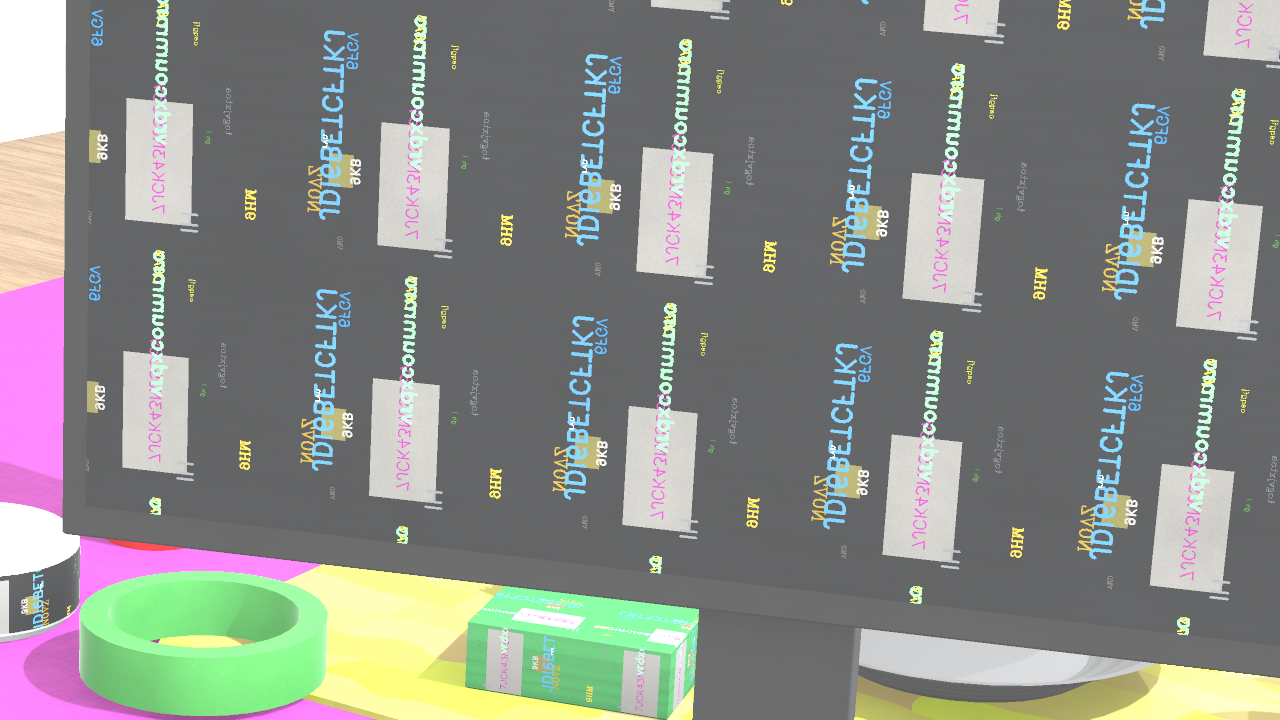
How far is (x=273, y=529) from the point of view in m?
1.204

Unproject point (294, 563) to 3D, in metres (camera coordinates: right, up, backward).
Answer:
(-0.152, -0.089, -1.488)

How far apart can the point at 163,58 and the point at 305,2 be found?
0.055 m

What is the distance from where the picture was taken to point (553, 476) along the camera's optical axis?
1177 millimetres

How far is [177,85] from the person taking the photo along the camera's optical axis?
1166 millimetres

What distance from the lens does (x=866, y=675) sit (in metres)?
1.373

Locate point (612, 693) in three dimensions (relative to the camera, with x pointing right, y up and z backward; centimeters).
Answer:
(-1.1, -13.1, -133.2)

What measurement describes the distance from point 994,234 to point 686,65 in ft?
0.383

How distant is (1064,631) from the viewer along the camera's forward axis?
1.156m

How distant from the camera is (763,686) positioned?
3.915 ft

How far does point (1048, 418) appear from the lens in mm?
1137

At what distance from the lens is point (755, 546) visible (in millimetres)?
1170

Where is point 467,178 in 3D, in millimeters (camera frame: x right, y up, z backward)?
(-59, 62, -1155)

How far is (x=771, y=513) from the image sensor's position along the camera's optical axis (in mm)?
1165

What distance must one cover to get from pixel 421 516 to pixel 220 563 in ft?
1.027

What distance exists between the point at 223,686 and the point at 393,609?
13.9 cm

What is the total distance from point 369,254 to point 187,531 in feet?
0.414

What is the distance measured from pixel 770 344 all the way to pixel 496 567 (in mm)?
130
